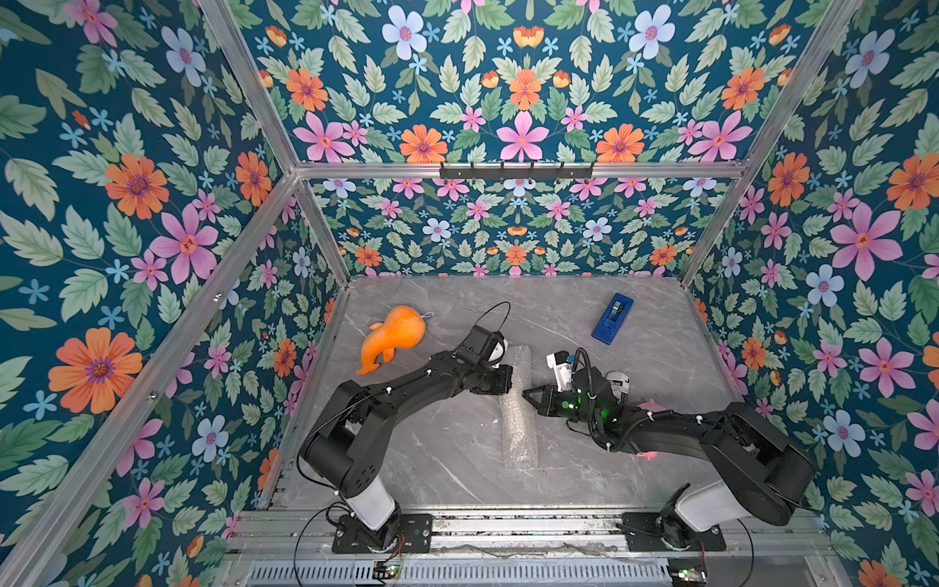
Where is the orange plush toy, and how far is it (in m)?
(403, 327), 0.999 m
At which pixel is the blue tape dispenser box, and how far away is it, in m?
(605, 330), 1.025 m
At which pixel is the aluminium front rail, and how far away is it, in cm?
(600, 534), 76.5 cm
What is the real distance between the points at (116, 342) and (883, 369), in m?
1.267
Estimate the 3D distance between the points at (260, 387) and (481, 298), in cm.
64.8
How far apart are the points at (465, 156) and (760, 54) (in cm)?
68.3
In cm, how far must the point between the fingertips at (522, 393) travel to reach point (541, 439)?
13.0
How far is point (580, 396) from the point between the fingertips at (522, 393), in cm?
19.3
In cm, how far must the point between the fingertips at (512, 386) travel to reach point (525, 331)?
24.4
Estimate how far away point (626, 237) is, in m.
1.146
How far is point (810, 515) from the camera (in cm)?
78.7
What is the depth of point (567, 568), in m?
0.715
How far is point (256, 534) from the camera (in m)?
0.766
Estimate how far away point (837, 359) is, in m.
0.731
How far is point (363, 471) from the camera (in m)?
0.468
